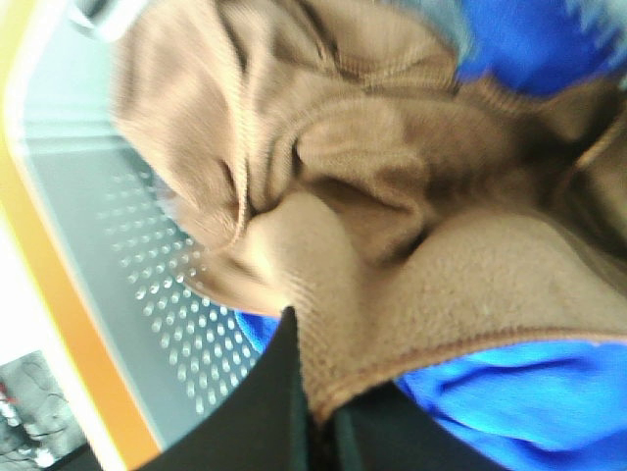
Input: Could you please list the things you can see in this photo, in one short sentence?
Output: I can see brown cloth, blue cloth, a grey perforated basket and the dark gripper.
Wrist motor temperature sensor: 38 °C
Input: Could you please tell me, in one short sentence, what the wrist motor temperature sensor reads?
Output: The wrist motor temperature sensor reads 38 °C.
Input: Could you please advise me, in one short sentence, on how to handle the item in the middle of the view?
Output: Please lift it slowly so that it doesn't snag or drag other items along with it.
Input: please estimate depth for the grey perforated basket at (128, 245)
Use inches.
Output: 11.6 inches
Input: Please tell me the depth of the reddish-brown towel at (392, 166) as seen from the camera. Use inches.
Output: 10.0 inches
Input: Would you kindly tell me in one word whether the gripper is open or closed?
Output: Closed
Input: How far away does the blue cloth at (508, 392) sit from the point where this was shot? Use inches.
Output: 10.1 inches
